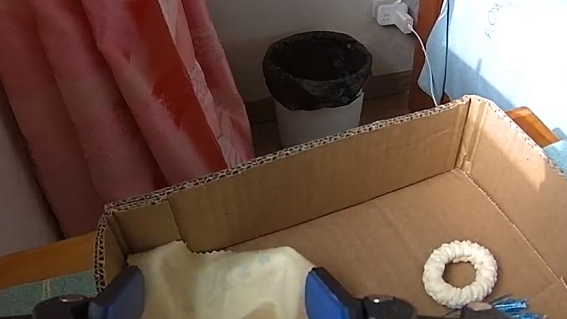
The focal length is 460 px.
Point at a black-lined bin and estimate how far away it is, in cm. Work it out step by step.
Location: (317, 87)
Edge pixels: (271, 96), (371, 71)
Span in the image = sqrt((371 - 271)^2 + (96 - 71)^2) = 103 px
Actual span: about 23.2 cm
Depth = focal length * actual span / span in the image = 460 * 23.2 / 103 = 103.6 cm
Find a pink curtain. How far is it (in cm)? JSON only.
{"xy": [80, 0], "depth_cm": 57.0}
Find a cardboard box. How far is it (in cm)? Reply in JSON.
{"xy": [463, 149], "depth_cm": 29.4}
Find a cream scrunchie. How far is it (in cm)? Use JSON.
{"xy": [460, 281], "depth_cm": 23.4}
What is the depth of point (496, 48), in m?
0.794
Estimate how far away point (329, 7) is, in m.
1.100
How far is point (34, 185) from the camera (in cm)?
69.8
